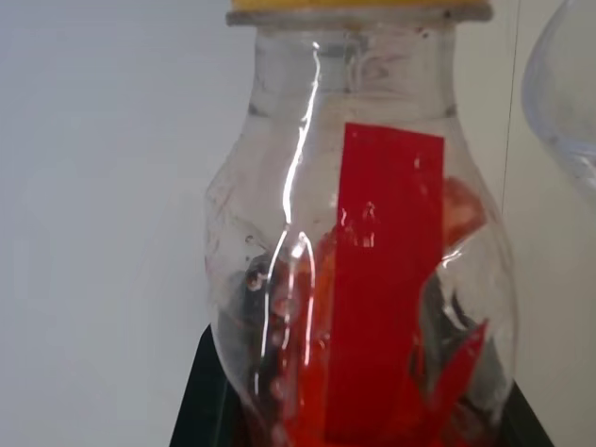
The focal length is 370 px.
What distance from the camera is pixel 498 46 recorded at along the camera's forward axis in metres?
0.283

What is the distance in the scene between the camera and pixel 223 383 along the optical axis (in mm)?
62

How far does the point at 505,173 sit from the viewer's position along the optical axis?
0.948ft

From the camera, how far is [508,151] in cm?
28.9

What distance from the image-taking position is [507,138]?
28.7 cm

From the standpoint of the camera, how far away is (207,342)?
7.0 cm

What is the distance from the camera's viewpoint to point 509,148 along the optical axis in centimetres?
28.9
